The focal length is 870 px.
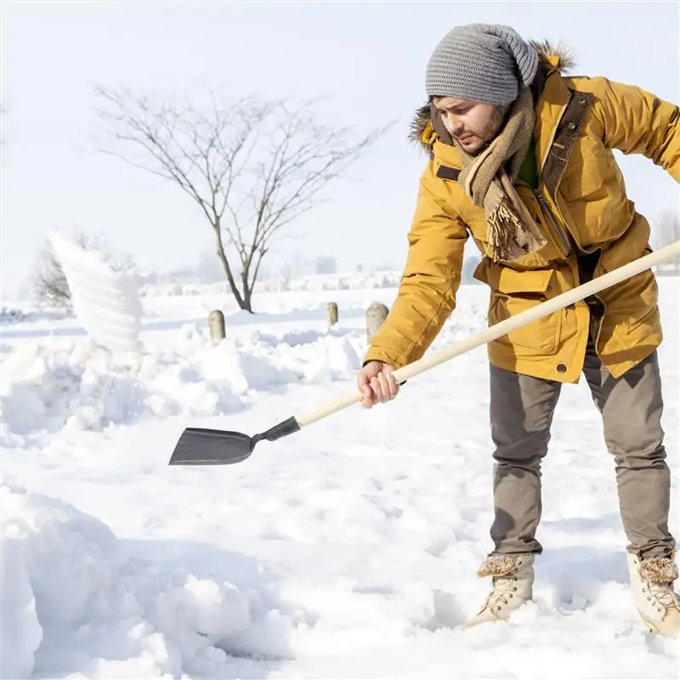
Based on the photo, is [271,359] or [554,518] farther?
[271,359]

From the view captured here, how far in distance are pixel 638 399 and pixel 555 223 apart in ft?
2.05

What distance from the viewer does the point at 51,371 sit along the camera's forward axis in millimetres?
6336

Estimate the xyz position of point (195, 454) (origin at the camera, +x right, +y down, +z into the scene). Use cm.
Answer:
(-46, 36, 276)

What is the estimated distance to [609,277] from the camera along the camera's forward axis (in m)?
2.47

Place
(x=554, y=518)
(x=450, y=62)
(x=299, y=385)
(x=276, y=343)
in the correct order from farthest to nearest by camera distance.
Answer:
(x=276, y=343) > (x=299, y=385) > (x=554, y=518) > (x=450, y=62)

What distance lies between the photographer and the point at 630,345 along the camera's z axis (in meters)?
2.63

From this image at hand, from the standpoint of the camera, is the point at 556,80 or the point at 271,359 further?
the point at 271,359

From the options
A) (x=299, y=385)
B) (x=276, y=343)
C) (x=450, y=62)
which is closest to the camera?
(x=450, y=62)

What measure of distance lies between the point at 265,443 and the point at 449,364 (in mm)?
3911

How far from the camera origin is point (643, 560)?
106 inches

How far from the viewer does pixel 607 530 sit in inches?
142

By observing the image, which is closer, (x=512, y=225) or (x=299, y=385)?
(x=512, y=225)

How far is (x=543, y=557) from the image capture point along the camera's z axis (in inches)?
131

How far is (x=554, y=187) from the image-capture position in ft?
8.00

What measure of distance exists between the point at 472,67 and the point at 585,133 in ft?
1.24

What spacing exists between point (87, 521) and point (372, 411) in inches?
146

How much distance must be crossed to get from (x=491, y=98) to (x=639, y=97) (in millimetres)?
517

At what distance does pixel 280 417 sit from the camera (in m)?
6.46

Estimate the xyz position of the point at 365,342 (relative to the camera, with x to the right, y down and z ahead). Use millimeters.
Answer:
(287, 33, 9602)

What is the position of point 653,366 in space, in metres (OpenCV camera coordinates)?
(0.98, 0.08, 2.71)

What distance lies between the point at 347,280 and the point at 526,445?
108 feet

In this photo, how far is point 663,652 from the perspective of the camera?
8.11 ft
